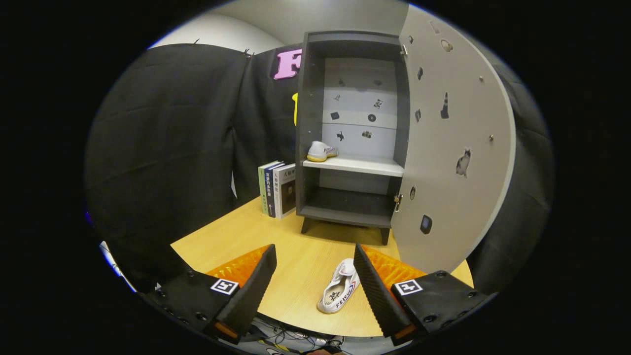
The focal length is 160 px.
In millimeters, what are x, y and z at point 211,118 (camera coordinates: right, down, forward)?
(-645, -450, 735)

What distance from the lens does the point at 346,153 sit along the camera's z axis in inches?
29.40

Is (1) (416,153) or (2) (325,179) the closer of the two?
(1) (416,153)

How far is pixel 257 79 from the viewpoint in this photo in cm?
76.2

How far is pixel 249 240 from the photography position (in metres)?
0.545

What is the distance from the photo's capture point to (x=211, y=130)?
2.511ft

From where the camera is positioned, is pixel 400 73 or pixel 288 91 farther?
pixel 288 91

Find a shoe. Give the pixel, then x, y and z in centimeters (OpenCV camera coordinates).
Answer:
[340, 288], at (5.2, 29.5, 31.6)

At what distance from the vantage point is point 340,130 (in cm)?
71.3

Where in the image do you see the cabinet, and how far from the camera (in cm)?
(315,123), 61.0 cm

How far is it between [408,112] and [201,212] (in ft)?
4.025

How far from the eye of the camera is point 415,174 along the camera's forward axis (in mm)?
354

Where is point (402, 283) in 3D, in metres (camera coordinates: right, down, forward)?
(0.046, 0.063, 0.064)

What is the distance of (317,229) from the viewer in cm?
63.7

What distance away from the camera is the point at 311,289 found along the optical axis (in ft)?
1.180

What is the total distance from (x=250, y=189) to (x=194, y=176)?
0.402 m

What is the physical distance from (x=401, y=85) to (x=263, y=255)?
2.470 ft

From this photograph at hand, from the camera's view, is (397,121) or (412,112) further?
(397,121)

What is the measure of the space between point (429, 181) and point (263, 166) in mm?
623
